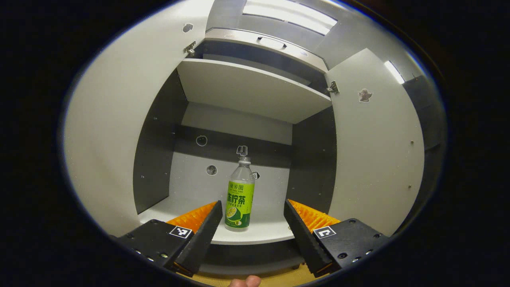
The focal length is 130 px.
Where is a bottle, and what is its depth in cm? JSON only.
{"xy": [239, 199], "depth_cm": 25.2}
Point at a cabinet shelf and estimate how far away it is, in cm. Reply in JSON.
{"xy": [262, 235], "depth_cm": 23.6}
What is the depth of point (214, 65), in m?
0.25
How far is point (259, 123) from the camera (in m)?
0.52
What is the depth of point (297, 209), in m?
0.12
